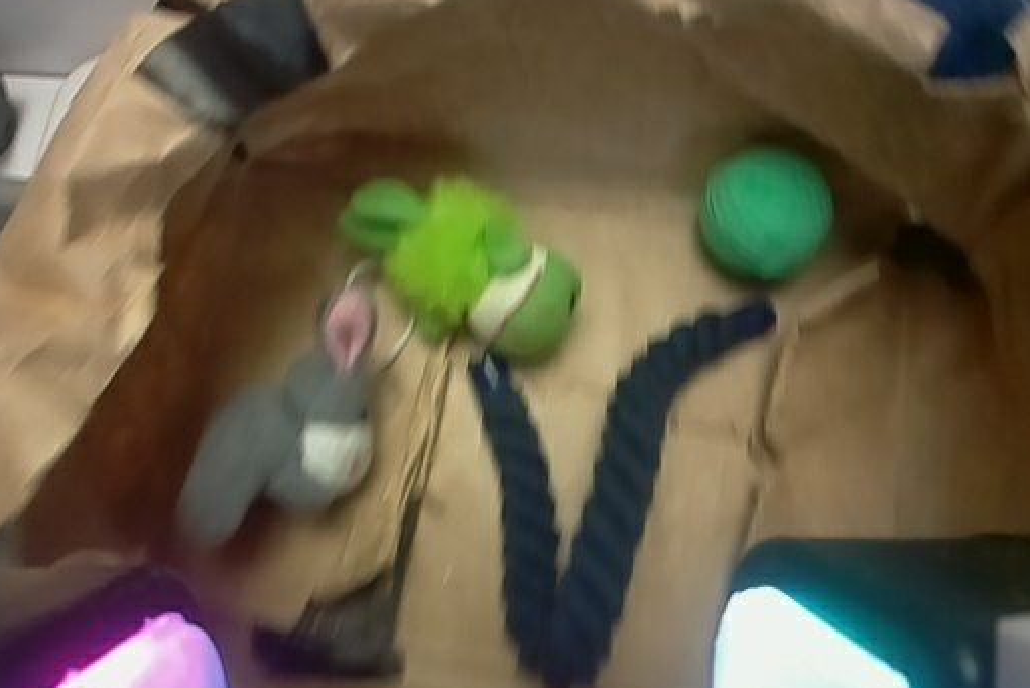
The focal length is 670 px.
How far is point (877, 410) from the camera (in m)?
0.213
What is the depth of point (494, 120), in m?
0.231
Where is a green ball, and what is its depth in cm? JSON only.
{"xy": [766, 206], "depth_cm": 20.3}
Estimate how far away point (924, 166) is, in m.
0.173
